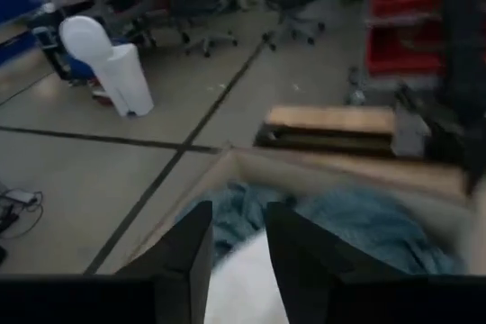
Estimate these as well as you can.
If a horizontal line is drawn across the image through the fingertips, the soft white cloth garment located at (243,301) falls below it.
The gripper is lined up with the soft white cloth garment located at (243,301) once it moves 1 cm right and 15 cm down.
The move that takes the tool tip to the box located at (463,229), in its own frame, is 23 cm right, 10 cm down and 14 cm forward.
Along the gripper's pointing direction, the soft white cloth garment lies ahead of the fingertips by 10 cm.
